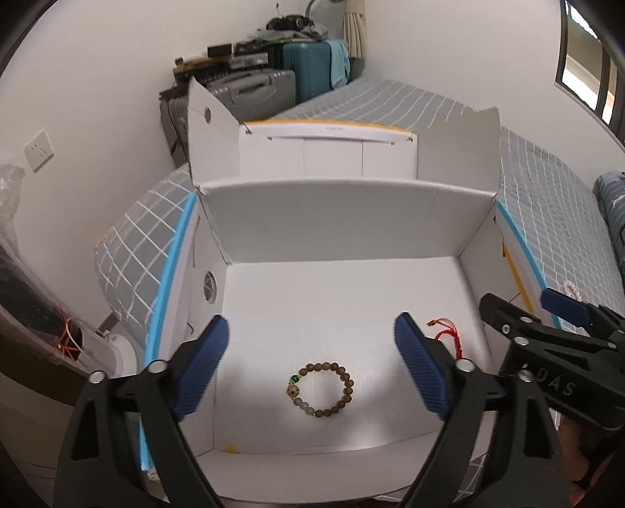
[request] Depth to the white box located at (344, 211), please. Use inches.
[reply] roughly 9.2 inches
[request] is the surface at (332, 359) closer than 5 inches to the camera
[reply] no
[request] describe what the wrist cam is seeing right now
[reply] The camera looks down into an open white cardboard box with a beaded bracelet and a red cord item inside. Black gripper fingers with blue pads are in the foreground. Behind the box there's a grey bed with a white grid pattern, and suitcases stacked near the wall.
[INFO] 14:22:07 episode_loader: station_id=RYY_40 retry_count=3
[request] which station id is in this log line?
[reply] RYY_40
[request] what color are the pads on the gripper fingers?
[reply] dark blue
